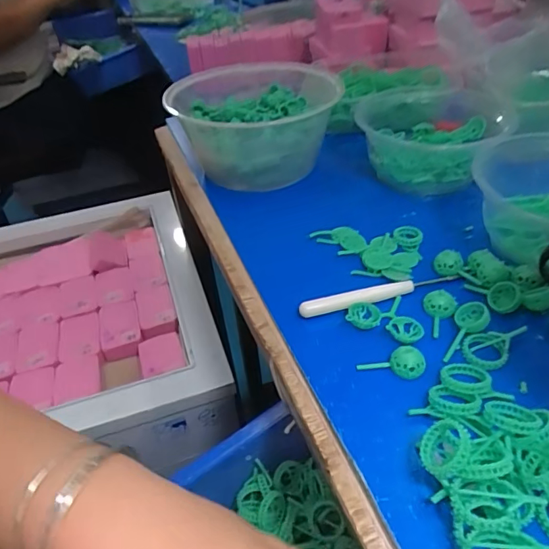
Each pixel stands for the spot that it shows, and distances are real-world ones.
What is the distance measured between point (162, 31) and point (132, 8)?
0.390 ft

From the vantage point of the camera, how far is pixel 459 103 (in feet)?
1.575

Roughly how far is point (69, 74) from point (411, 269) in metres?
0.975

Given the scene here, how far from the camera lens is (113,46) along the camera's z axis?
1.121 metres

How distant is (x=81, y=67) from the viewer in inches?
40.66

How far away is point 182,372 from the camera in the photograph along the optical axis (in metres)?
0.488

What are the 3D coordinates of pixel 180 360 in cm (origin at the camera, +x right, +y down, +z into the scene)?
(-11.0, 10.0, 54.8)

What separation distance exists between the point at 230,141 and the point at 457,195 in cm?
21.2

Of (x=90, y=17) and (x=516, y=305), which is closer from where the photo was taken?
(x=516, y=305)

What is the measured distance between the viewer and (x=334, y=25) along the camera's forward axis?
54.9cm

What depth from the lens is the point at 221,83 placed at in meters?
0.507

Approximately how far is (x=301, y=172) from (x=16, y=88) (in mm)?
847

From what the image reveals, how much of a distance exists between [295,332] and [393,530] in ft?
0.438

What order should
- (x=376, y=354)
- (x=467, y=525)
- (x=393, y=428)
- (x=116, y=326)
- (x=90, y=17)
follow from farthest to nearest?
(x=90, y=17) > (x=116, y=326) > (x=376, y=354) > (x=393, y=428) > (x=467, y=525)

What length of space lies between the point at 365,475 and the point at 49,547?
14.4 centimetres

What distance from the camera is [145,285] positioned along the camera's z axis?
617 millimetres

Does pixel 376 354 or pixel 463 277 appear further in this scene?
pixel 463 277

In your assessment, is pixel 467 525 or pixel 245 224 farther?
pixel 245 224

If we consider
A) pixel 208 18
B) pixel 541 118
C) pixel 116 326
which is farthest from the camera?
pixel 208 18

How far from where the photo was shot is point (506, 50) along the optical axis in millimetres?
457

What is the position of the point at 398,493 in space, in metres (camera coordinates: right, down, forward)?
(0.060, 0.106, 0.228)

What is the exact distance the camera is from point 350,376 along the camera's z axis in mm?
281

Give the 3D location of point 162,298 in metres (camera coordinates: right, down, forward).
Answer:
(-0.147, 0.032, 0.621)
